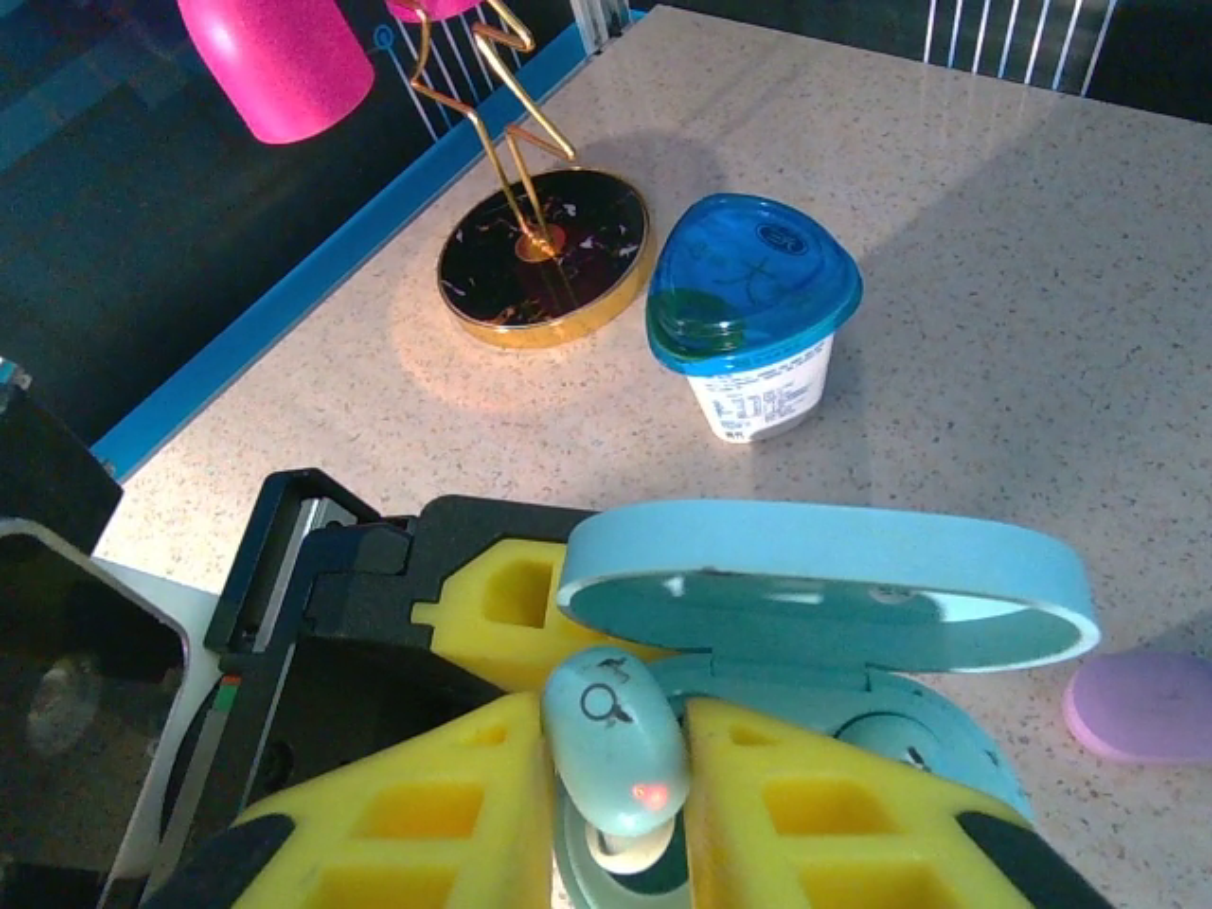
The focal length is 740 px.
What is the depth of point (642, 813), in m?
0.080
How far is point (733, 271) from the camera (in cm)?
33.7
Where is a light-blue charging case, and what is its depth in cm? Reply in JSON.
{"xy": [792, 610], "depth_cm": 10.5}
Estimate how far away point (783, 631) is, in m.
0.105
